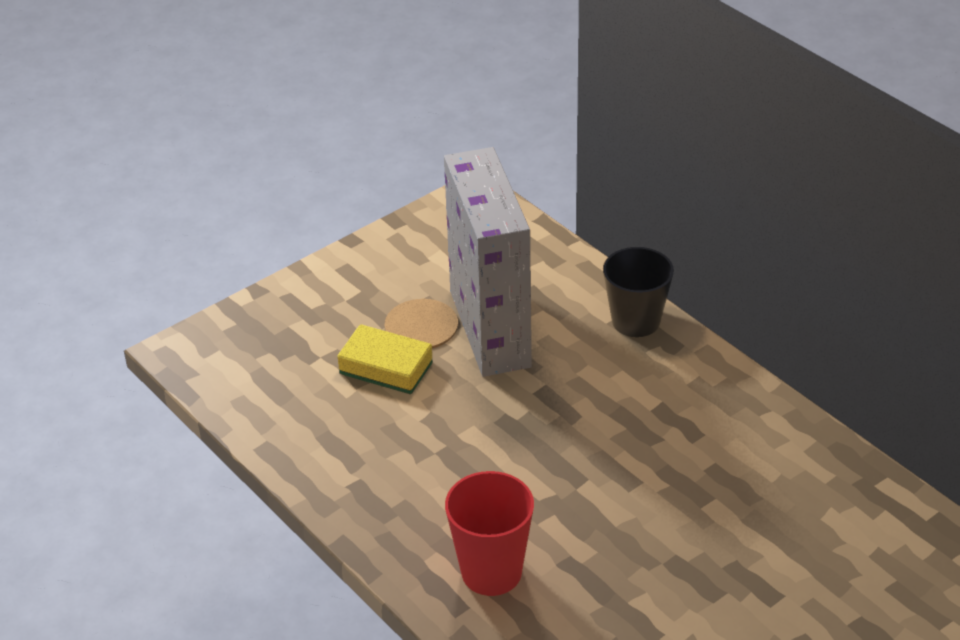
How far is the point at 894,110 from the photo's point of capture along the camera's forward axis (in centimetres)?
195.4

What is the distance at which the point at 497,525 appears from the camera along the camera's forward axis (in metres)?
1.825

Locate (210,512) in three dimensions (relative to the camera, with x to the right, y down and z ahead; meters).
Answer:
(-0.423, 0.302, 2.830)

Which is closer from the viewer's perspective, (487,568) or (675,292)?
(487,568)

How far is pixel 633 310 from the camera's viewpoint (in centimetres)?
204.9

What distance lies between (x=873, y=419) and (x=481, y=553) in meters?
0.685

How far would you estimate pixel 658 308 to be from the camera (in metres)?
2.058

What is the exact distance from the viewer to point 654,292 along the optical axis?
2.029 metres

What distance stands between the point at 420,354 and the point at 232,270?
4.291 ft

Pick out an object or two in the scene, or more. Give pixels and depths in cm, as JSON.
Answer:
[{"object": "cup", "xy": [637, 289], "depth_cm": 211.1}, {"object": "coaster", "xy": [423, 321], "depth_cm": 210.9}]

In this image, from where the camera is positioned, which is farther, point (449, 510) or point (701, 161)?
point (701, 161)

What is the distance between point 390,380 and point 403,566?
0.858 ft

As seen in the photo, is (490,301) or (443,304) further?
(443,304)

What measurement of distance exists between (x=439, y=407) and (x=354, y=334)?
0.449 ft

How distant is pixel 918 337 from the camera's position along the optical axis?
2087 mm

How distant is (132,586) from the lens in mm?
2721

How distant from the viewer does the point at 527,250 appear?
6.349ft

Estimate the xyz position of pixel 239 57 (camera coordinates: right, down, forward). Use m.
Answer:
(-0.507, -0.553, 3.798)
